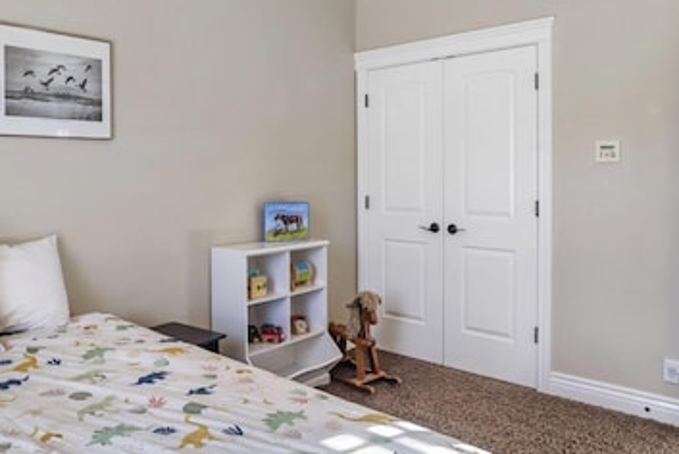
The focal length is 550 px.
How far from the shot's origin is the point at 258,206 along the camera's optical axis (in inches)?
131

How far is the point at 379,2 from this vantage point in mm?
3816

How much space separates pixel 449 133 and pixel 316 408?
8.24 feet

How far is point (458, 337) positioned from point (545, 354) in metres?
0.54

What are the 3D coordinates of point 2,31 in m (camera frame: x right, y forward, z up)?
(-1.37, 2.11, 0.79)

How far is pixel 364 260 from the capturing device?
13.3ft

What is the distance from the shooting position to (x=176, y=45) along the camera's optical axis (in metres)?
2.79

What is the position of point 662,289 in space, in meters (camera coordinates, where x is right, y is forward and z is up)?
(1.63, 2.92, -0.31)

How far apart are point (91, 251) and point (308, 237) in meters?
1.43

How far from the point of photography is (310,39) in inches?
141

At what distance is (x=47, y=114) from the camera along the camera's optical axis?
229 cm

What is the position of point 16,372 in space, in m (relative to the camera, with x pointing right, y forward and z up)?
(-0.97, 1.62, -0.43)

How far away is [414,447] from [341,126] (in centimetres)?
294

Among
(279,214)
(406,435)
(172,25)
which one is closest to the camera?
(406,435)

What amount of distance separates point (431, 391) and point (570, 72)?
197 centimetres

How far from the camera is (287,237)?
3.33 metres

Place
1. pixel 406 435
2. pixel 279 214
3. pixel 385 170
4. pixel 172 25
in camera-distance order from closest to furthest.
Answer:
pixel 406 435 < pixel 172 25 < pixel 279 214 < pixel 385 170

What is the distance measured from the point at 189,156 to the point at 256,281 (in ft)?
2.53

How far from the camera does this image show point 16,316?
198 centimetres

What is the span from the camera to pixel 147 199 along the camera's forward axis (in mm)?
2708

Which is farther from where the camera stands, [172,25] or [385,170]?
[385,170]

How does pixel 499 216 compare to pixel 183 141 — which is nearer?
pixel 183 141
